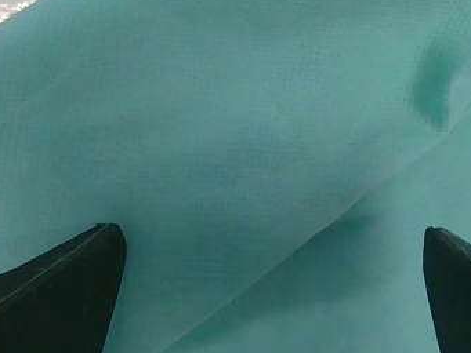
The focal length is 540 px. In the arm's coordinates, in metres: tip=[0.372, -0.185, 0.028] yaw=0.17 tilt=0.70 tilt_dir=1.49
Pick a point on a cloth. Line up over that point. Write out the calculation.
Cloth: at (460, 26)
Going straight down, the gripper lands at: (267, 229)
Error right in the picture: about 0.056 m
Error up in the picture: about 0.058 m
Picture right, in the arm's axes = (cos(yaw), sin(yaw)) = (cos(0.17), sin(0.17)) = (0.986, 0.169)
Picture up, in the arm's axes = (-sin(yaw), cos(yaw)) = (-0.169, 0.986)
Move = error right * picture right + error up * picture up = 0.056 * (0.986, 0.169) + 0.058 * (-0.169, 0.986) = (0.045, 0.067) m
Goal = tip + move = (0.372, -0.185) + (0.045, 0.067) = (0.417, -0.118) m
Length of the move = sqrt(0.045^2 + 0.067^2) = 0.081 m
Lined up before moving (within 0.02 m)? 0.081 >= 0.02, so no
